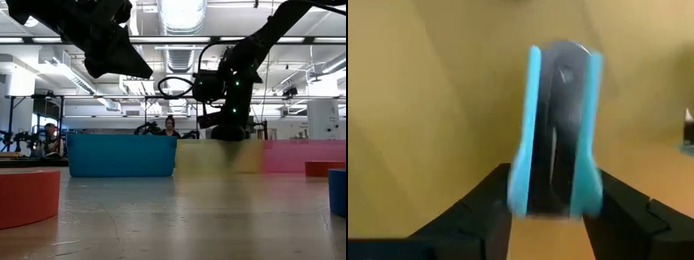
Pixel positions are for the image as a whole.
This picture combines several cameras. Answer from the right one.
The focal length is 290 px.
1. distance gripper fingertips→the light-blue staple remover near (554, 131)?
28 millimeters
